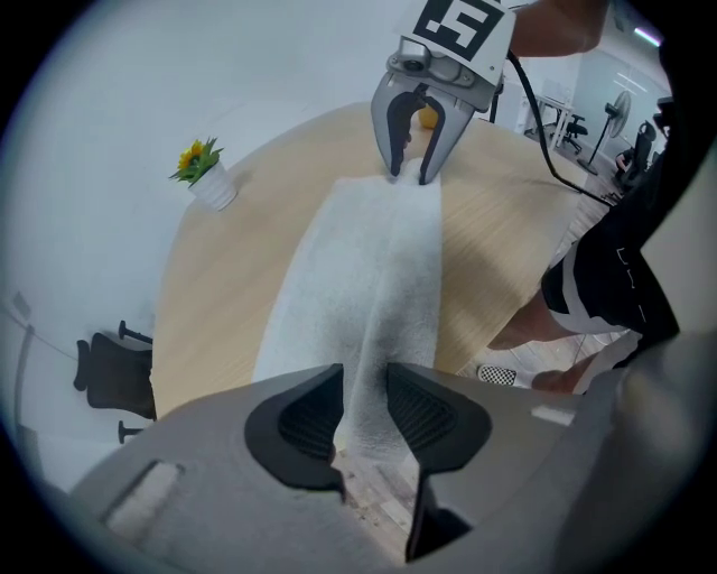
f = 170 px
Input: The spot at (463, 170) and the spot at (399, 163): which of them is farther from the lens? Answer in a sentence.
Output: The spot at (463, 170), it's more distant.
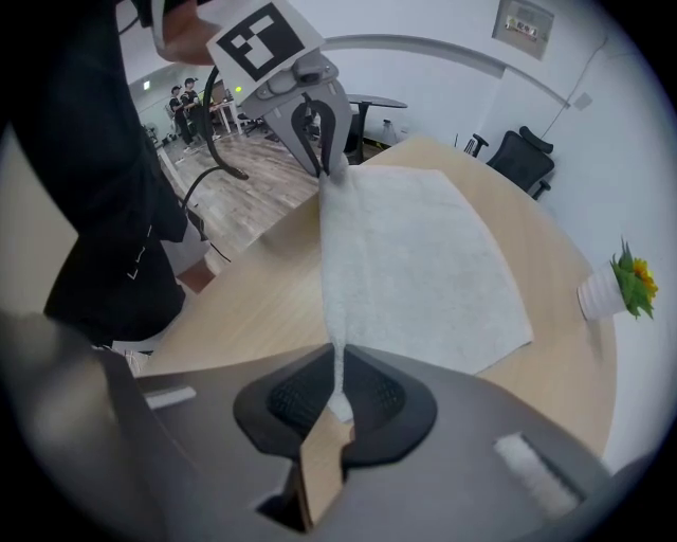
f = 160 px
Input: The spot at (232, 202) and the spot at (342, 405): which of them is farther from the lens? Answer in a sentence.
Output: The spot at (232, 202), it's more distant.
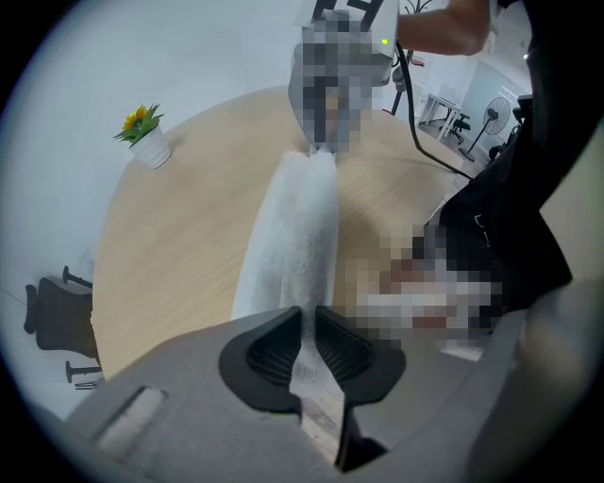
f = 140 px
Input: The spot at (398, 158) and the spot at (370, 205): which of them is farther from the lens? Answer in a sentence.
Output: The spot at (398, 158), it's more distant.
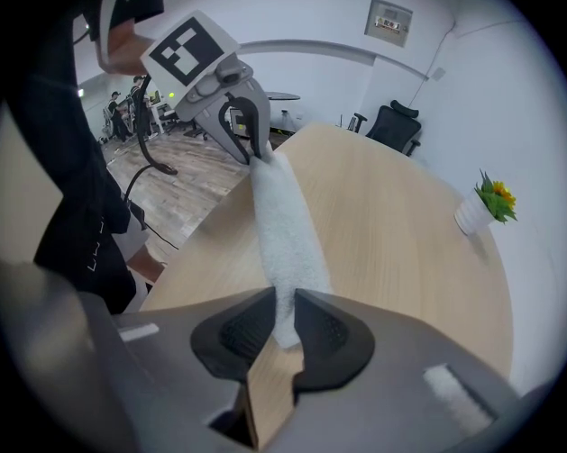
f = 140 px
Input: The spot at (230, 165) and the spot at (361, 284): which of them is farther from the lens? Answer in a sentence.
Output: The spot at (230, 165), it's more distant.
